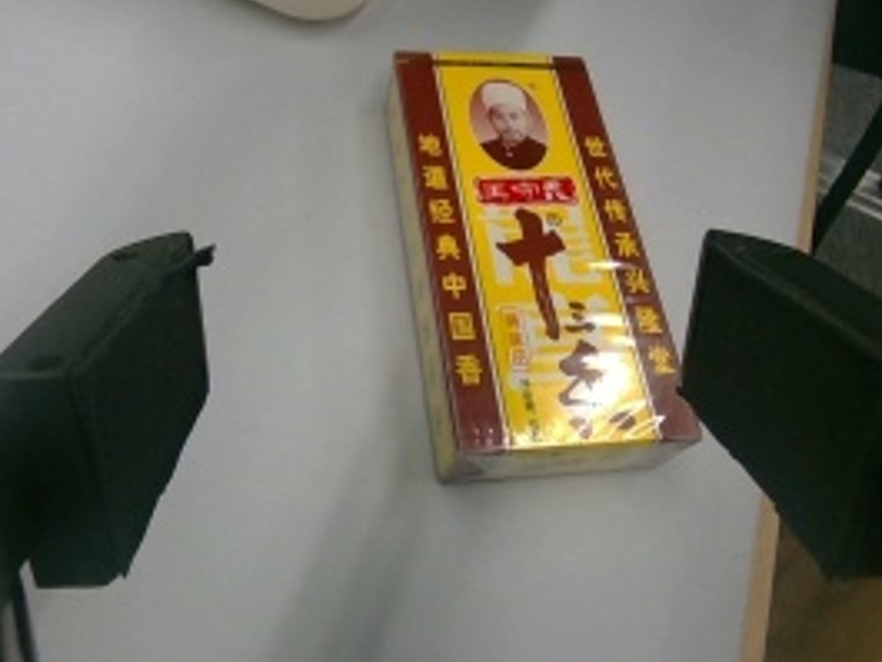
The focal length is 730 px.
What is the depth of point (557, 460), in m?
0.167
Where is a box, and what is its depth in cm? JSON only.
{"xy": [550, 367], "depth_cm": 16.7}
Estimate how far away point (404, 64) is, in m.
0.205
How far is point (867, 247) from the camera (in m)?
1.226
